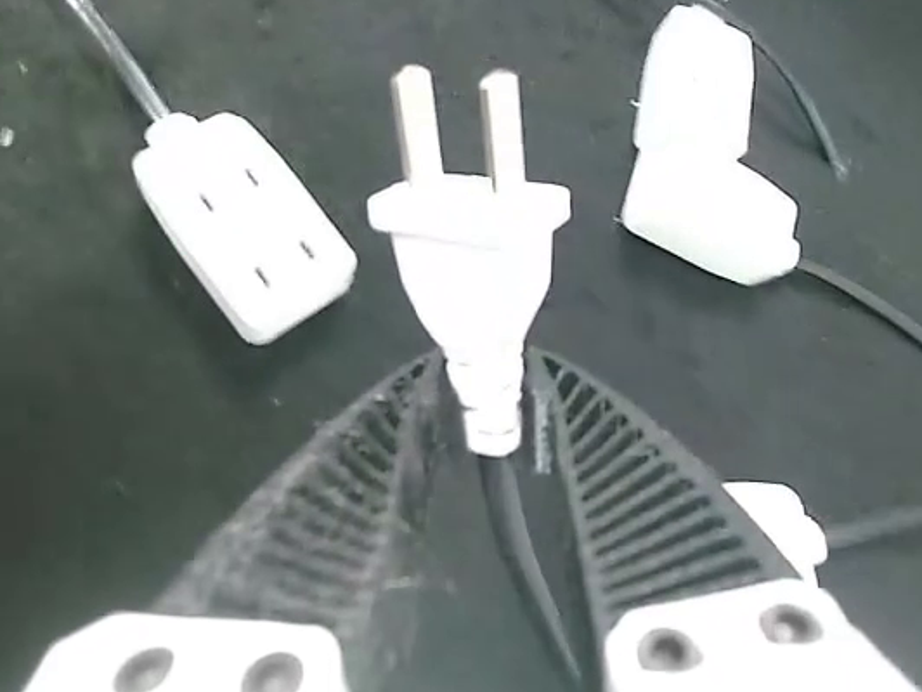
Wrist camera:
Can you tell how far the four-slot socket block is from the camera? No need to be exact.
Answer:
Estimated at 18 cm.
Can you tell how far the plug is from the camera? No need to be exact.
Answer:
Estimated at 11 cm.
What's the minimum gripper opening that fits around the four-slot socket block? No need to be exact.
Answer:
Somewhere near 3 cm.
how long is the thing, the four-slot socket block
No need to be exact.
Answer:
It's about 6 cm long.
